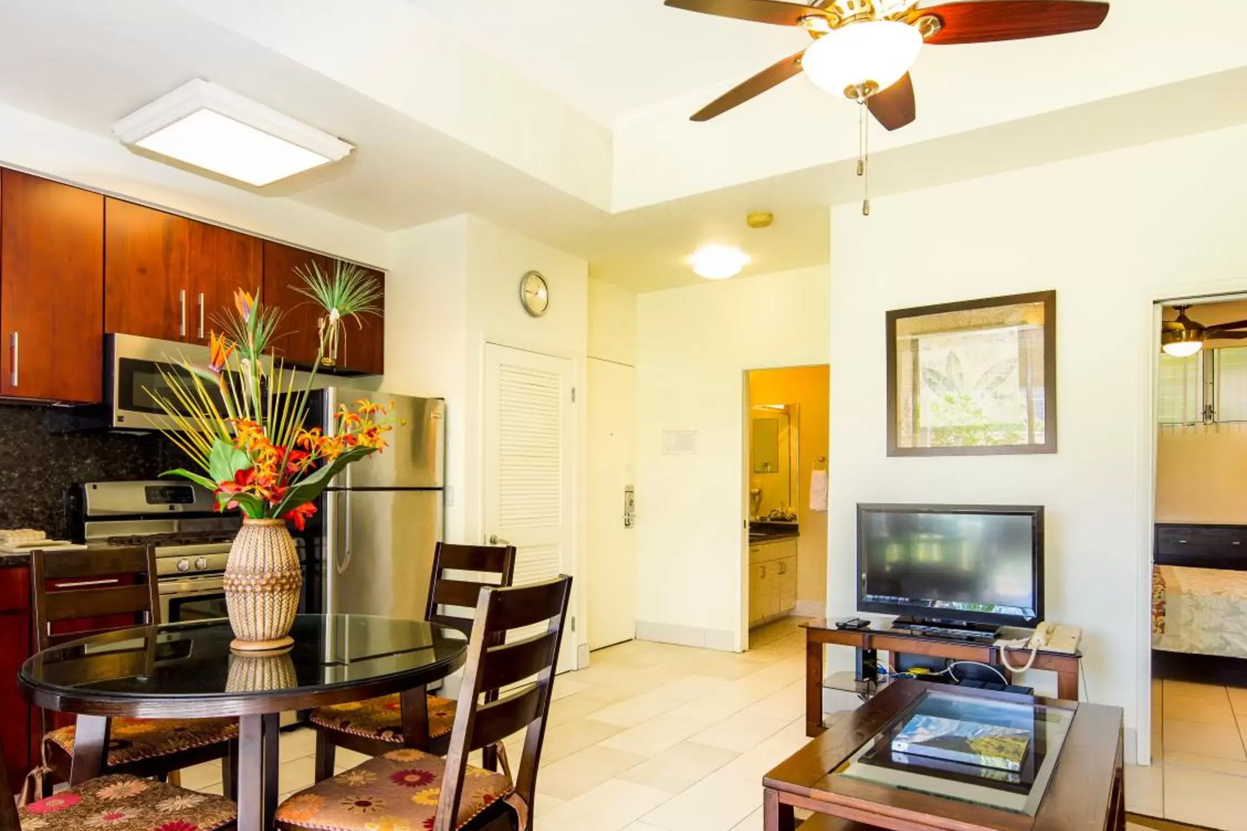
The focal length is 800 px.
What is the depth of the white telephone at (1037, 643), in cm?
328.7
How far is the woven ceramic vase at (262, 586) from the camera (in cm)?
197.9
